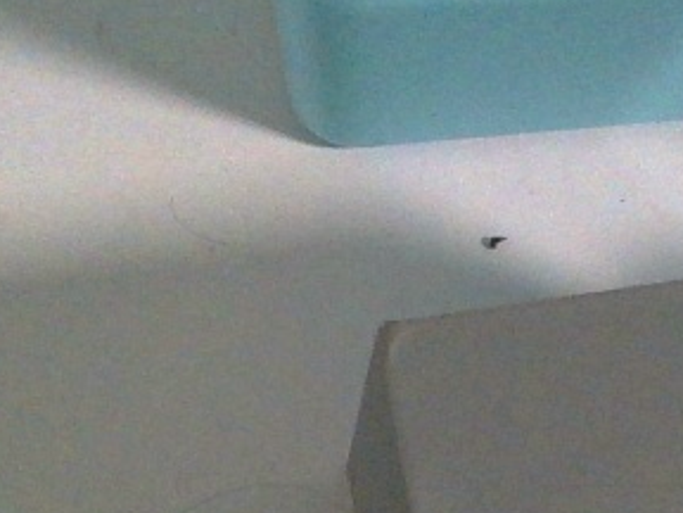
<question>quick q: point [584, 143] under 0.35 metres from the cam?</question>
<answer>Yes.</answer>
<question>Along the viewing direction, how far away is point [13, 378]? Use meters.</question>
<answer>Roughly 0.167 metres.</answer>
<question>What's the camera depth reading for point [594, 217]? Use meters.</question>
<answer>Roughly 0.181 metres.</answer>
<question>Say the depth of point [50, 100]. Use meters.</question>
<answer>Roughly 0.188 metres.</answer>
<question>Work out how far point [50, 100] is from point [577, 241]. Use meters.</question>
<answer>Roughly 0.102 metres.</answer>
